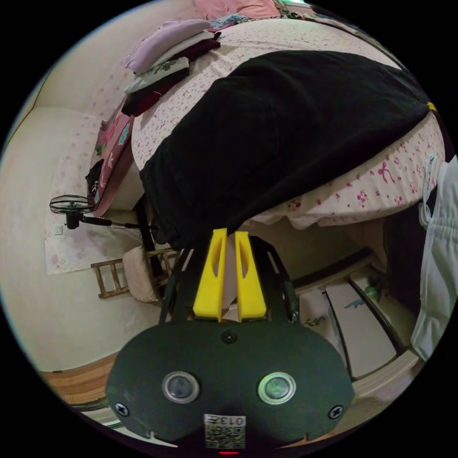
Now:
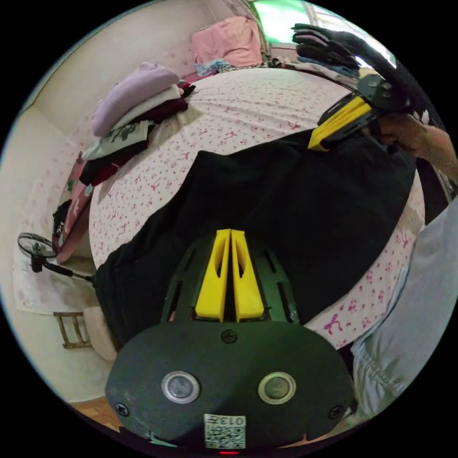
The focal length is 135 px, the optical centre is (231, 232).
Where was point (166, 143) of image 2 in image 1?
[207, 67]
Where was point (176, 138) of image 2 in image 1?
[216, 63]
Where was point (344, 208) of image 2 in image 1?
[362, 87]
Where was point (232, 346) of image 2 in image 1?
on the gripper
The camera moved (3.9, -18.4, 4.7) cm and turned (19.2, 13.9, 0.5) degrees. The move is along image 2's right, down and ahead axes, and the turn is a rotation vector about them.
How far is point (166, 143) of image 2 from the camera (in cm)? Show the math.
In image 1: (207, 67)
Lens distortion: too large to triangulate
Depth by eye ≈ 33.1 cm
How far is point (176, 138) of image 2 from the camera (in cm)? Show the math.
In image 1: (216, 63)
Lens distortion: too large to triangulate
Depth by eye ≈ 32.4 cm
